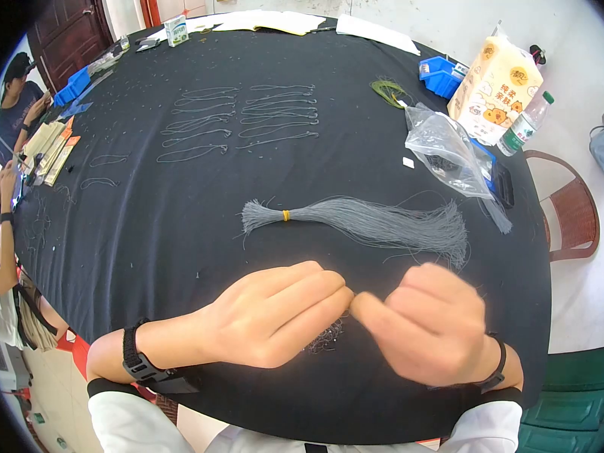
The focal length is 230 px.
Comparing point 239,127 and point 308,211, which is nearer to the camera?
point 308,211

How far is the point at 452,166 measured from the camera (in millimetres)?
351

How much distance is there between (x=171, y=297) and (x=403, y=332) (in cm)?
26.0

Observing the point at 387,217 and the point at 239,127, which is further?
the point at 239,127

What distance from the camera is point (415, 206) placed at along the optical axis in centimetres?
31.6

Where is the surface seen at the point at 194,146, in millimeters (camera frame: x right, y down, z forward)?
(-173, -126, 326)

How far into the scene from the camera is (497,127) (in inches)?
13.59

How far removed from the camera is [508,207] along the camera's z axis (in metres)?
0.314

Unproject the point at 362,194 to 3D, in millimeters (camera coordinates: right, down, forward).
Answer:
(85, -45, 317)

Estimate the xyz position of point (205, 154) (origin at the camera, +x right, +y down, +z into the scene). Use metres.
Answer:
(-0.148, -0.110, 0.323)

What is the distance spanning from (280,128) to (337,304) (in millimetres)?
311

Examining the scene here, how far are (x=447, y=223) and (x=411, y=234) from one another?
0.242 ft

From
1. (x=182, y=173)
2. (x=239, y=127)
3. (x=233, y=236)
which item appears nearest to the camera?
(x=233, y=236)

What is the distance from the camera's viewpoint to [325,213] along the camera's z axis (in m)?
0.296

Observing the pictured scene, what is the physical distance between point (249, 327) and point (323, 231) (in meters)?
0.191

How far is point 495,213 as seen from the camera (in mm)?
317

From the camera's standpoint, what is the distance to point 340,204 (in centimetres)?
30.5

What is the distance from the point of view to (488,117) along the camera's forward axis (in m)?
0.339

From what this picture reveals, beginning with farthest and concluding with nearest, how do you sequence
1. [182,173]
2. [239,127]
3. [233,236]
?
[239,127]
[182,173]
[233,236]

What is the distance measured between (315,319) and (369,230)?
201mm

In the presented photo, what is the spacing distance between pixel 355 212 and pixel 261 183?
13.3 centimetres

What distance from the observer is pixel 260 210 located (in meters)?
0.287
